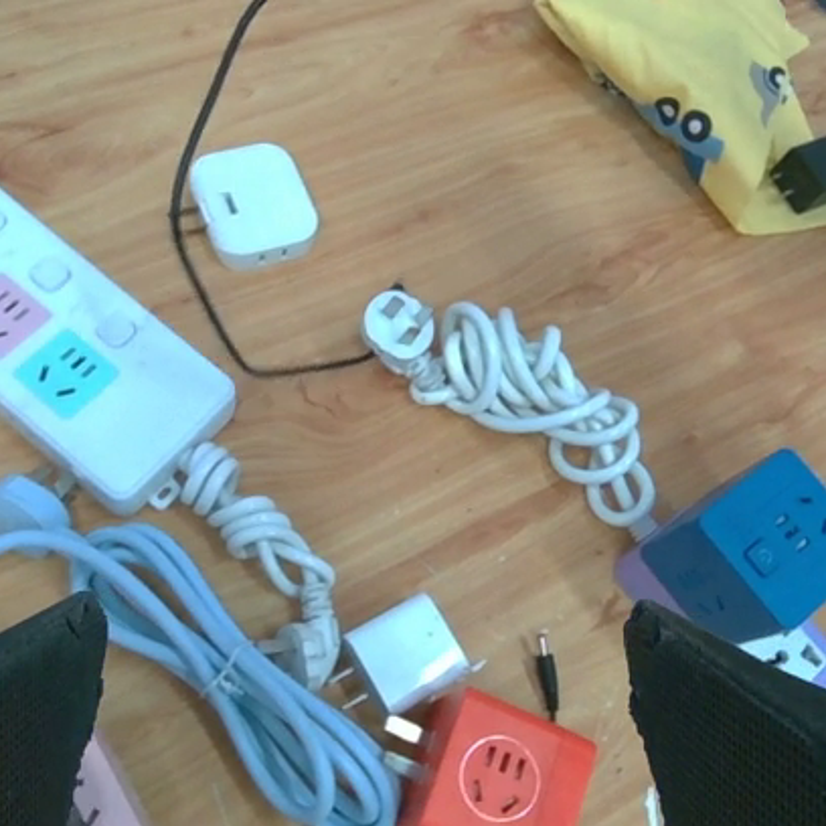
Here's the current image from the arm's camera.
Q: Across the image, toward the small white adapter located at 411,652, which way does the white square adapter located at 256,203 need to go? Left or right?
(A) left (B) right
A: (B)
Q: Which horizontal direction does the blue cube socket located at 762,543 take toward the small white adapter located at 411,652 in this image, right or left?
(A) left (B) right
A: (A)
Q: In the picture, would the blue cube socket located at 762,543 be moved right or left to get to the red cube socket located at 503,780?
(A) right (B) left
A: (B)
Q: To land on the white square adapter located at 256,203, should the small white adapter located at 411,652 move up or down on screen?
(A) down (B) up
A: (B)
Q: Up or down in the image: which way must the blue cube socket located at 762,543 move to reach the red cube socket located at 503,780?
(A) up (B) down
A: (B)
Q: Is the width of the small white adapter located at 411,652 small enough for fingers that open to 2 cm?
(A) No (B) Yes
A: (A)
